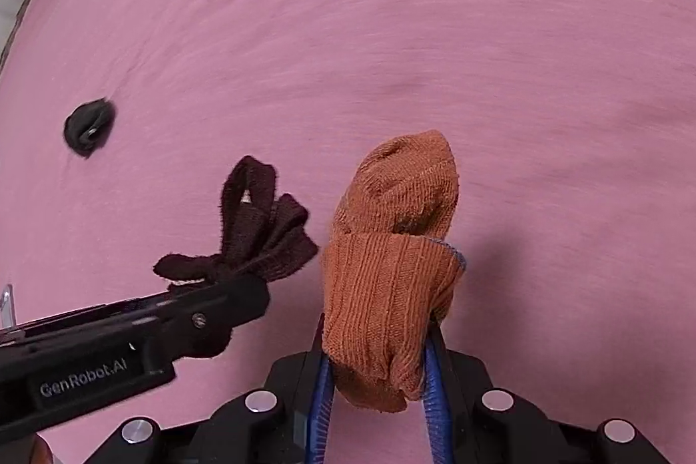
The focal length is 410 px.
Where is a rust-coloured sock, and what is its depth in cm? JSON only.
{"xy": [389, 274], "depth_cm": 10.5}
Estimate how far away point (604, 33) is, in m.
0.212
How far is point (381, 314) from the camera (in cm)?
10.0
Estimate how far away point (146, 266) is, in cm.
33.9
